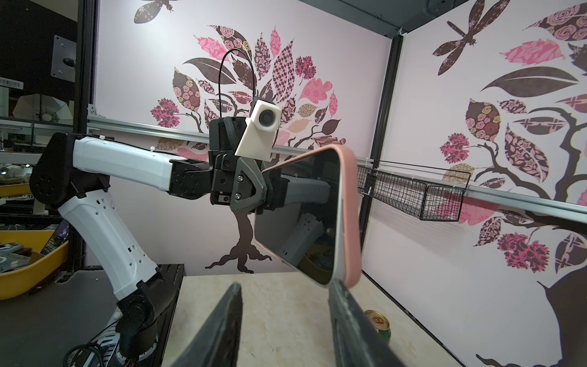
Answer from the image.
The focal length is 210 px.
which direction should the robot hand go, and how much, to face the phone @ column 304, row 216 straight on Shift 1.1 cm right and 0.7 cm up.
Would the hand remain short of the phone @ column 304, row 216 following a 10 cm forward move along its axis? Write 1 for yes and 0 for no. 0
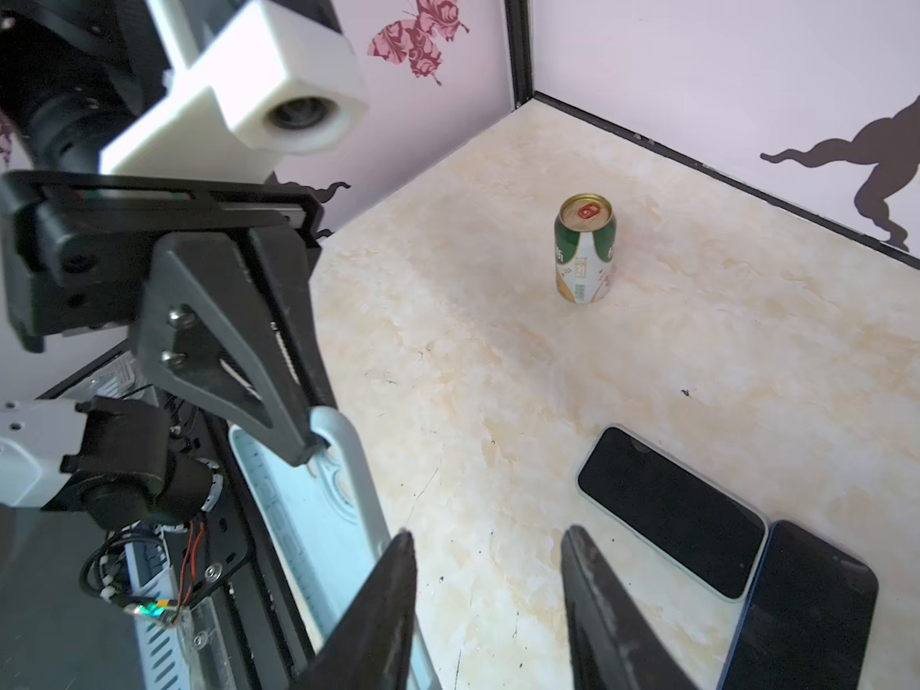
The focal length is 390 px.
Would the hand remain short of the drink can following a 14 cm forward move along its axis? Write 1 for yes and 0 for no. 1
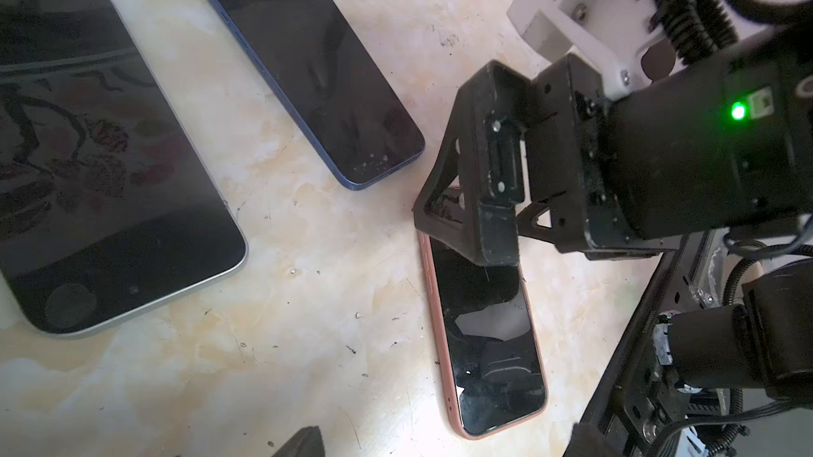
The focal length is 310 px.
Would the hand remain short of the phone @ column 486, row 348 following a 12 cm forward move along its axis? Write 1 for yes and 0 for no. 0
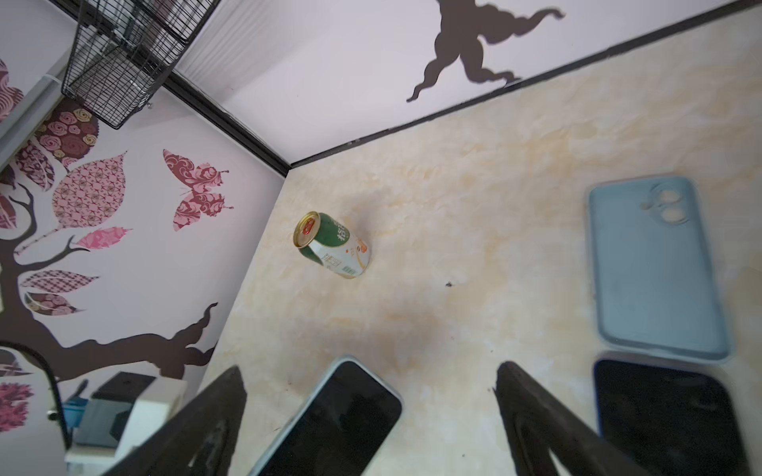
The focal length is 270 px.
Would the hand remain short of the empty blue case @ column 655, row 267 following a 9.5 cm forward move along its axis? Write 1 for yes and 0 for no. 1
